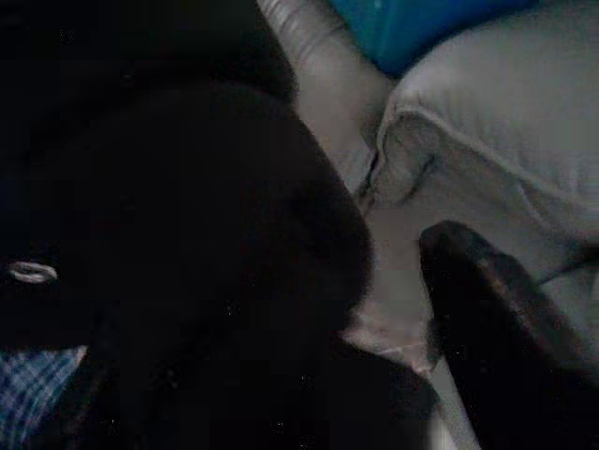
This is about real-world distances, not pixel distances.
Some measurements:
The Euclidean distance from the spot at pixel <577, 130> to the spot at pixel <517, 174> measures 1.6 inches.
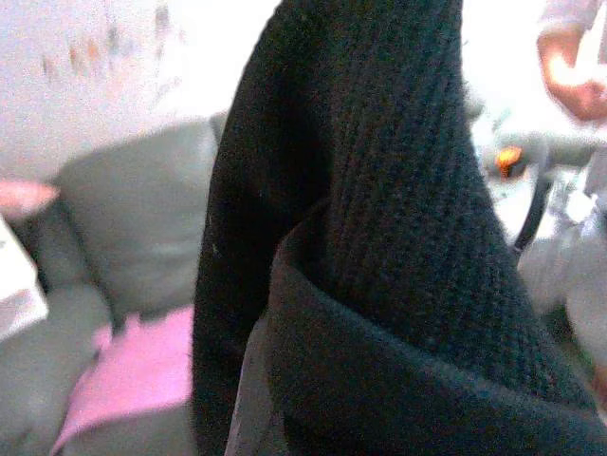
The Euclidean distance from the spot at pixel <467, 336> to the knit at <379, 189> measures 1.0 inches.
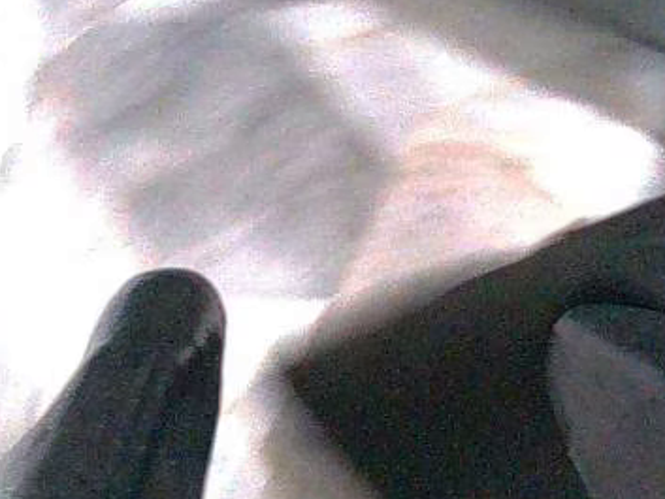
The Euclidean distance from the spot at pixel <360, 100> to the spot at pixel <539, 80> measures 8.7 inches.
